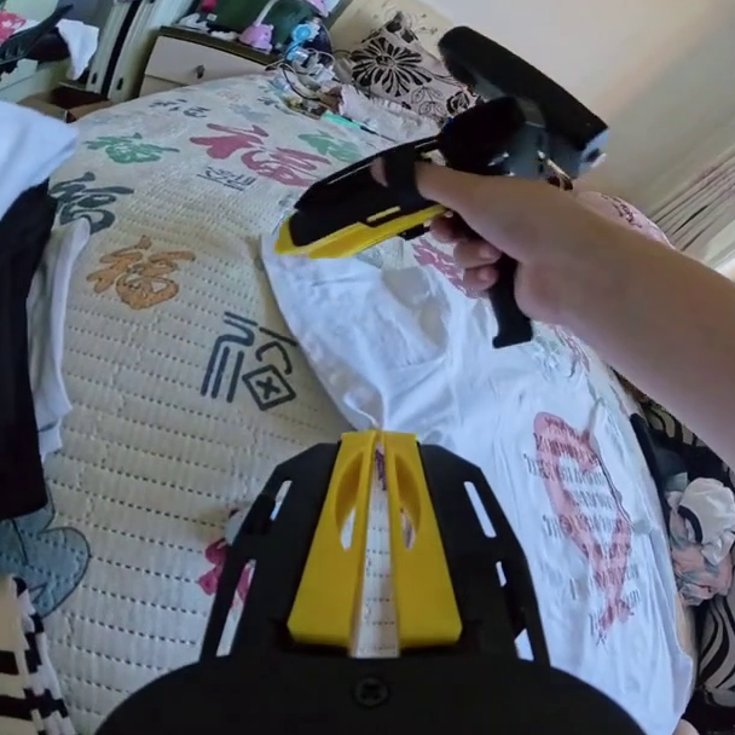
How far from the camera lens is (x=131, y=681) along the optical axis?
68 millimetres

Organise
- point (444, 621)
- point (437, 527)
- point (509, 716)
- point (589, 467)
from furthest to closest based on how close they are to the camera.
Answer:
point (589, 467) → point (437, 527) → point (444, 621) → point (509, 716)

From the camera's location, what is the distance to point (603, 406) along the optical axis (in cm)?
52.1

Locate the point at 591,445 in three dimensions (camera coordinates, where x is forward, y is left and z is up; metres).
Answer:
(0.382, -0.300, -0.093)

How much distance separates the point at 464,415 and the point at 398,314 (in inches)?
3.85

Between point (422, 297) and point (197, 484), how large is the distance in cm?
24.2

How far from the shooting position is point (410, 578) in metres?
0.063

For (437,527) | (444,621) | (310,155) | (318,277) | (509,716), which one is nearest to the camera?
(509,716)

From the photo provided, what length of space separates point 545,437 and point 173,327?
1.120ft

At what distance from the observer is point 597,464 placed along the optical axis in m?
0.359

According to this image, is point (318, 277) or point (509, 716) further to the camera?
point (318, 277)

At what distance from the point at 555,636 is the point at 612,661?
115 millimetres

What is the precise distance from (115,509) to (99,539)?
14 mm

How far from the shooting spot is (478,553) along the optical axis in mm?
68

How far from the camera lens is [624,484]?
0.396 m

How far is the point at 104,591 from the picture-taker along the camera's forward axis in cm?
8.4

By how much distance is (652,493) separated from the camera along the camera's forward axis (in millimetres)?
494

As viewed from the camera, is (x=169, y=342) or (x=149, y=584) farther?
(x=169, y=342)

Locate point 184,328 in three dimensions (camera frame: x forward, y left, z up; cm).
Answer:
(16.7, 9.8, 2.4)

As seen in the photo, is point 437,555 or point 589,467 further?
point 589,467

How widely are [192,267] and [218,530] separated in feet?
0.515

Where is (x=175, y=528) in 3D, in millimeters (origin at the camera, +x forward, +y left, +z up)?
(113, 79, -62)

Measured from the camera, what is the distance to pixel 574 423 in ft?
1.257
